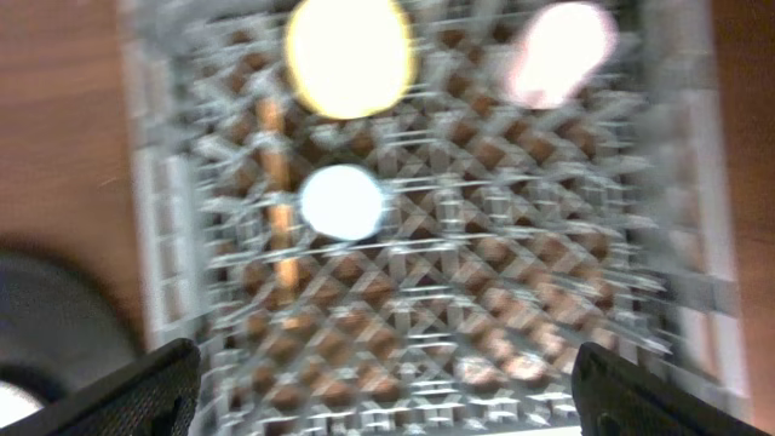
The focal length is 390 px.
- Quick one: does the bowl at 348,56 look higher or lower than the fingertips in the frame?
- Higher.
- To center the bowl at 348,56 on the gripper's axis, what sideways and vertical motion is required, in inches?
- Left: 1.3 in, then up: 2.2 in.
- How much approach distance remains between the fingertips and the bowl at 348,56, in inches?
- About 11.9 in.
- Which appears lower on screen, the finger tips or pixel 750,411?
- Pixel 750,411.
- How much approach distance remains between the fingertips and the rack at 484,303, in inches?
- About 10.8 in.
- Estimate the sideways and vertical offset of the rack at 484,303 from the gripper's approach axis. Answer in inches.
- Right: 4.2 in, then down: 7.4 in.
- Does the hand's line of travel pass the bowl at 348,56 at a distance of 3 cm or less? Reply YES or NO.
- NO.
